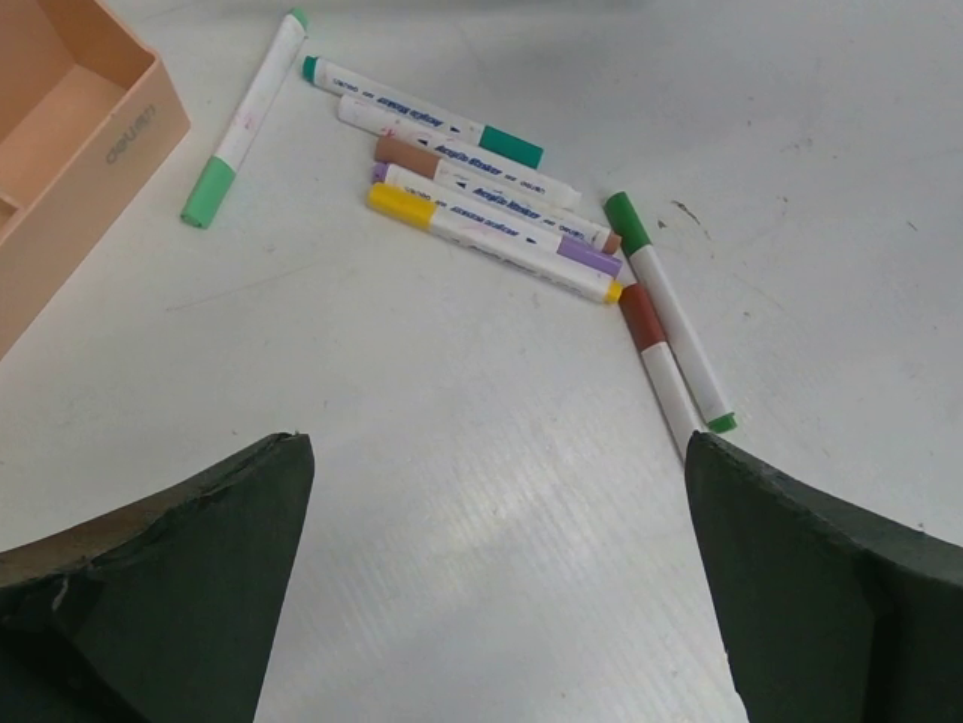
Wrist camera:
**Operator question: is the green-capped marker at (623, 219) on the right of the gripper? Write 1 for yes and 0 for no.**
1

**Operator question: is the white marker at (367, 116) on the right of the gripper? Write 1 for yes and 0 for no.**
0

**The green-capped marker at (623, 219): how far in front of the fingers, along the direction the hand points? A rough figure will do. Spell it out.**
Seventeen centimetres

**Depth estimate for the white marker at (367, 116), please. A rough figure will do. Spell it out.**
Thirty-one centimetres

